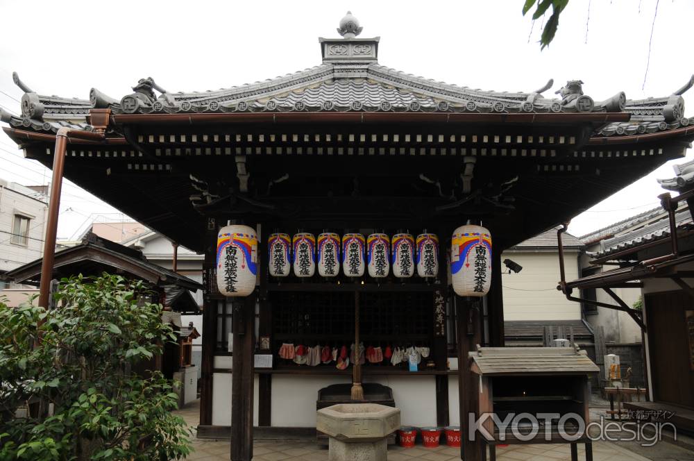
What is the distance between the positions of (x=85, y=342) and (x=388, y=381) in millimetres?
5510

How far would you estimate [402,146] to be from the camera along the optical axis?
238 inches

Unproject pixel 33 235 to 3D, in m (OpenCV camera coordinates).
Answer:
(-15.99, 0.27, 23.84)

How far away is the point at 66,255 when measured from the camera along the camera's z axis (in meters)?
8.12

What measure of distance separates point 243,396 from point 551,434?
4.08 meters

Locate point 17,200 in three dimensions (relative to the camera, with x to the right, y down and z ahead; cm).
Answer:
(-1597, -146, 2266)

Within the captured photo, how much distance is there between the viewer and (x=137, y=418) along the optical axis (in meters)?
4.64

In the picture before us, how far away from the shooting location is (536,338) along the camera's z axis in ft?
60.5

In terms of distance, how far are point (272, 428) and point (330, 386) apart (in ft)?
4.40

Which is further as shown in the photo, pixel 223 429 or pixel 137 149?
pixel 223 429

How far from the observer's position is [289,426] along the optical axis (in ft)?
28.2

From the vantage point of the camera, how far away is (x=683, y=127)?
20.8ft

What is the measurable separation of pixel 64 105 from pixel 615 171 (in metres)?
9.09

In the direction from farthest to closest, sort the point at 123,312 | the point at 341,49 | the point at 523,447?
the point at 341,49 → the point at 523,447 → the point at 123,312

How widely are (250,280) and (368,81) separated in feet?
16.2

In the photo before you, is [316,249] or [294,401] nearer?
[316,249]

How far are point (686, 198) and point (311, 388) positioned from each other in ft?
22.4

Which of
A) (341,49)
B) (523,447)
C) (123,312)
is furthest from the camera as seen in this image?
(341,49)

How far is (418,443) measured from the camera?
8.40 metres

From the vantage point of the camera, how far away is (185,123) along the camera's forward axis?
223 inches

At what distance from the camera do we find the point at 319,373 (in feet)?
27.8

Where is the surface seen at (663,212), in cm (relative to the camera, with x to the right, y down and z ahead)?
(871, -49, 1284)

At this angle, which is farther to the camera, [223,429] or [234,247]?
[223,429]
